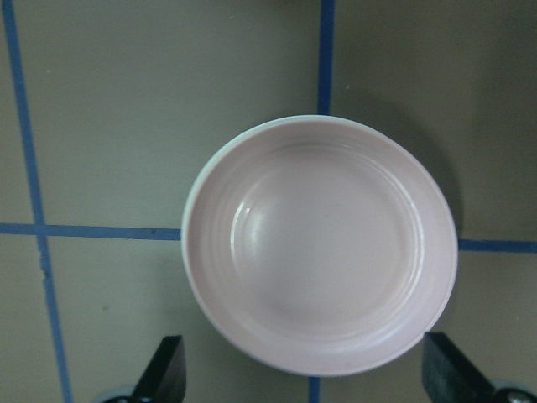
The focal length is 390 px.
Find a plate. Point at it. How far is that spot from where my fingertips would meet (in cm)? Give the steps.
Where the fingertips would meet: at (300, 342), depth ≈ 16.0 cm
Plate: at (320, 245), depth ≈ 31.9 cm
Forward = object depth - fingertip depth = 31.9 - 16.0 = 15.9 cm
Right of the fingertips ≈ 2.8 cm
Down from the fingertips ≈ -2.3 cm
Distance = sqrt(forward^2 + right^2 + down^2) = sqrt(15.9^2 + 2.8^2 + (-2.3)^2) = 16.3 cm
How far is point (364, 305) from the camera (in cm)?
32.6
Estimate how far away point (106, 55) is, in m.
0.303
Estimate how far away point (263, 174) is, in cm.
30.6
